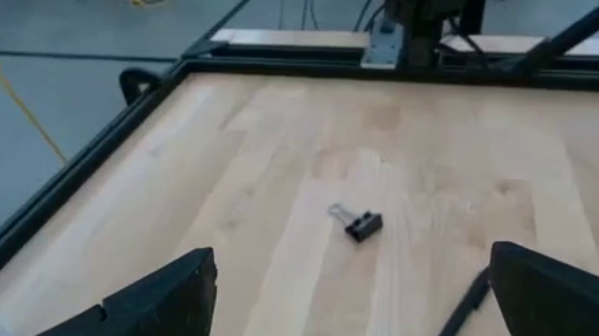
Tell me the distance from the camera to the point at (306, 156). Give it in m. No need to be exact. Reply in plain English.
=> Roughly 0.52 m from the viewpoint.
Which is farther out, the point at (190, 0) or the point at (465, 255)? Reply in plain English.
=> My answer is the point at (190, 0).
Find out if the point at (512, 202) is farther than 0.28 m from the camera
Return a boolean.
=> True
How far away from the viewer does the point at (2, 317) sit? Give it in m. No need to be exact. Reply in plain English.
=> It's 0.37 m away.
